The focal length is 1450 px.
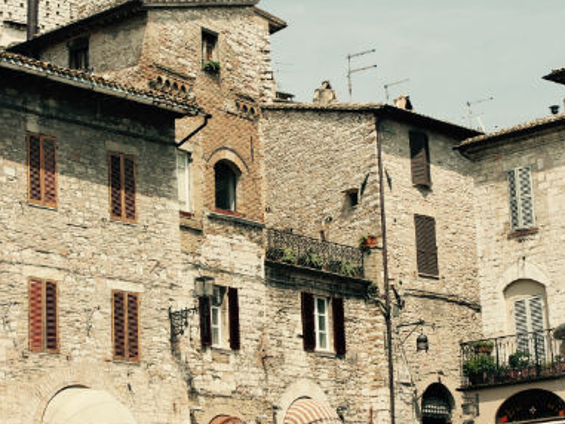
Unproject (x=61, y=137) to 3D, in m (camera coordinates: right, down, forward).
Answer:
(-4.61, -1.56, 30.35)

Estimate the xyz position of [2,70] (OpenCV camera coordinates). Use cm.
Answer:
(-561, -284, 2916)

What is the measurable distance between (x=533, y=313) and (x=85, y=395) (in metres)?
12.9

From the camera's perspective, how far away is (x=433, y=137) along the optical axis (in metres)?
42.0

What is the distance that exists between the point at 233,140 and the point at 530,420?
9.92 meters

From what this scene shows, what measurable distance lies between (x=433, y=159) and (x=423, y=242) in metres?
2.61

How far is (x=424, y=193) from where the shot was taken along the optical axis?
4142 centimetres

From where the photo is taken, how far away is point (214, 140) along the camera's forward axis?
1388 inches

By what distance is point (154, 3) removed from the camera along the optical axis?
3440 cm

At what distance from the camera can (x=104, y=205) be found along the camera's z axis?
1212 inches

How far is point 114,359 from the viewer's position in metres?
30.1

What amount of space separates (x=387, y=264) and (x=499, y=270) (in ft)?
11.2

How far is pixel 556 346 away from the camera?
35.6 meters

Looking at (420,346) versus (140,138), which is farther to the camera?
(420,346)

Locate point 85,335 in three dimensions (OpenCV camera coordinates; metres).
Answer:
(-4.02, 2.53, 29.68)

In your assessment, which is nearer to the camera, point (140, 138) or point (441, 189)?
point (140, 138)

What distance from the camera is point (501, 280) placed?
37.2 meters

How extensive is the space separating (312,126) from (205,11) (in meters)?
6.96

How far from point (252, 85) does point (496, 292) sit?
8.23m

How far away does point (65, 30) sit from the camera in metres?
36.0
